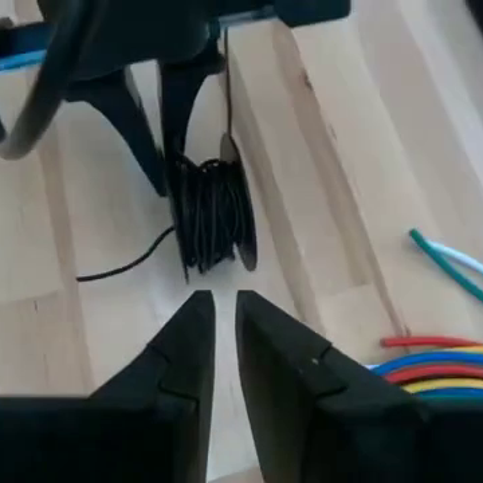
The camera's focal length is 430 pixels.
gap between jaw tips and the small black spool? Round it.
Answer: 10 centimeters
